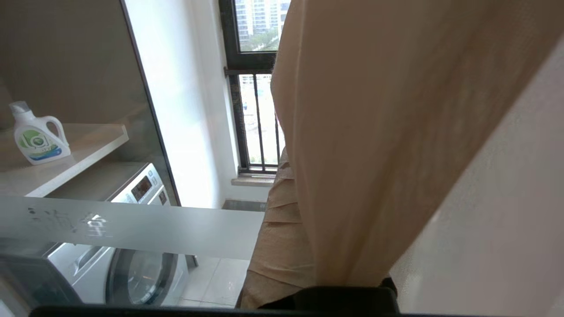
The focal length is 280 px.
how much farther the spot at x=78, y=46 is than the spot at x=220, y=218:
2.5 ft
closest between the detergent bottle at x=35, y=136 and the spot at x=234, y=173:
the detergent bottle at x=35, y=136
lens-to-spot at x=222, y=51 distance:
5.3 ft
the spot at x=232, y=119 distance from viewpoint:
6.0 ft
